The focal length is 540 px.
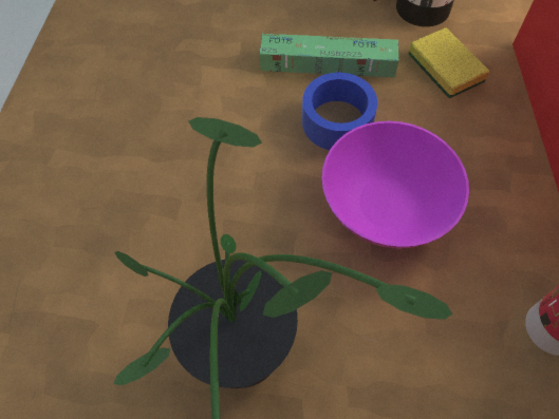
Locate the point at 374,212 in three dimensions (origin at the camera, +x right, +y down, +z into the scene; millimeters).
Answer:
(121, 3, 690)

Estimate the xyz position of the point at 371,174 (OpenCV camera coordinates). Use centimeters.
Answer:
(12.2, -4.7, 71.3)

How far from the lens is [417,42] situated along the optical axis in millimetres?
796

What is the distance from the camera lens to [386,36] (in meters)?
0.837

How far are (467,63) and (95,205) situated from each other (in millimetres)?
561

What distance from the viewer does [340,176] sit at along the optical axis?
2.268ft

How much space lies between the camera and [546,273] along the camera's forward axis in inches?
25.67

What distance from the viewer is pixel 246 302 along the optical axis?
1.521 ft

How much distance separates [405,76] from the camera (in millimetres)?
798

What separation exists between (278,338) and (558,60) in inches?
19.99

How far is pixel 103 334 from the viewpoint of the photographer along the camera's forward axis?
630 millimetres

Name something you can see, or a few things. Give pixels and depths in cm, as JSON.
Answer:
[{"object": "box", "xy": [329, 55], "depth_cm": 77.1}]

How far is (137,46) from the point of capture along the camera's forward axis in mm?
838
